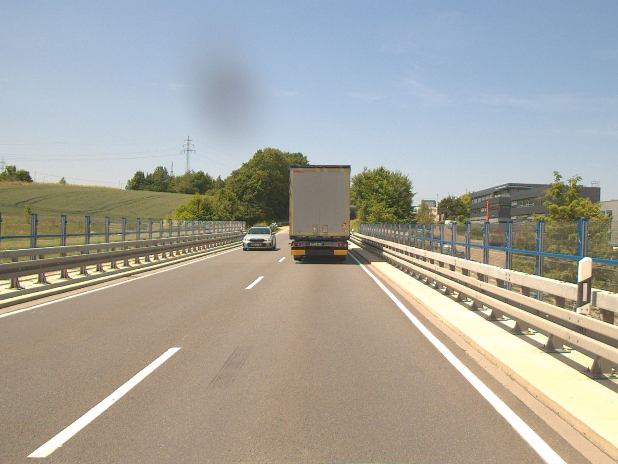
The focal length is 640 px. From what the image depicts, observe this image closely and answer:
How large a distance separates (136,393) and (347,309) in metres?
6.55

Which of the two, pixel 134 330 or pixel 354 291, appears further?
pixel 354 291

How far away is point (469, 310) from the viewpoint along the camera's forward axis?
452 inches

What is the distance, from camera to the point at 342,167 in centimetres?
2626

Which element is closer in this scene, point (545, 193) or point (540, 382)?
point (540, 382)

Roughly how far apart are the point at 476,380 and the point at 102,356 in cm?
446

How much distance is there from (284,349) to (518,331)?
3359 mm

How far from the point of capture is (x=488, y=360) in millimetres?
7527

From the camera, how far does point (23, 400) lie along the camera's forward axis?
19.4ft

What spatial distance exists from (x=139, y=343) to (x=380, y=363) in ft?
11.2

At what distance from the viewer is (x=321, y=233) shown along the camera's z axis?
26.2 m

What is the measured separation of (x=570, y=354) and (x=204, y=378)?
4.26 metres

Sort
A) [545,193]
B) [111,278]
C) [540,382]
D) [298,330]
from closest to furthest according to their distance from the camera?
[540,382], [298,330], [111,278], [545,193]

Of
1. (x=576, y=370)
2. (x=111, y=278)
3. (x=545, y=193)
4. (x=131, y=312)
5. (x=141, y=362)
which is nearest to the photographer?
(x=576, y=370)

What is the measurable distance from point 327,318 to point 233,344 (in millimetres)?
2878

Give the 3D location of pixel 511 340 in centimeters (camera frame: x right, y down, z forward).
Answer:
(270, 138, 840)

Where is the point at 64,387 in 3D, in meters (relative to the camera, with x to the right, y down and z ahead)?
(-2.38, 1.45, 6.40)

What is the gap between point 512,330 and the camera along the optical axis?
358 inches

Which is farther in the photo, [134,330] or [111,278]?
[111,278]

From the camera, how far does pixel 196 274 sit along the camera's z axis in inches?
813

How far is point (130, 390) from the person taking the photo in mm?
6246

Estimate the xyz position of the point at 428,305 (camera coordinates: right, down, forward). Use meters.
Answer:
(2.35, 1.37, 12.52)

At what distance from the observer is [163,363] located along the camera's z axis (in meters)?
7.53
